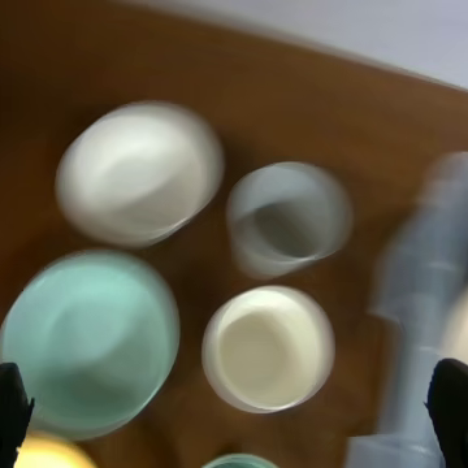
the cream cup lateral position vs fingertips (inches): right by 1.0
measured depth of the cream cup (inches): 12.0
